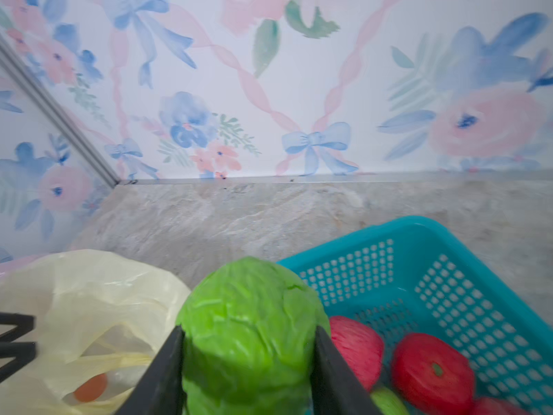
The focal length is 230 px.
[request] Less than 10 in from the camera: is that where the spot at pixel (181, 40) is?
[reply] No
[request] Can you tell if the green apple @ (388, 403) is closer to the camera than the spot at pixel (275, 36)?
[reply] Yes
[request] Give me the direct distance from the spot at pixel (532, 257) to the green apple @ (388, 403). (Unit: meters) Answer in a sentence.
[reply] Measured point to point, the spot at pixel (532, 257) and the green apple @ (388, 403) are 0.302 m apart.
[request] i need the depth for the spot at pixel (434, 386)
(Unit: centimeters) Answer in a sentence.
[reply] The range from the camera to the spot at pixel (434, 386) is 23.9 cm.
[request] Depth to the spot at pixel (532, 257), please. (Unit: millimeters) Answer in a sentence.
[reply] Seen from the camera, the spot at pixel (532, 257) lies at a depth of 367 mm.
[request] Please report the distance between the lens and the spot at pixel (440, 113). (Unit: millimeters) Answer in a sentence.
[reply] The camera is separated from the spot at pixel (440, 113) by 420 mm.
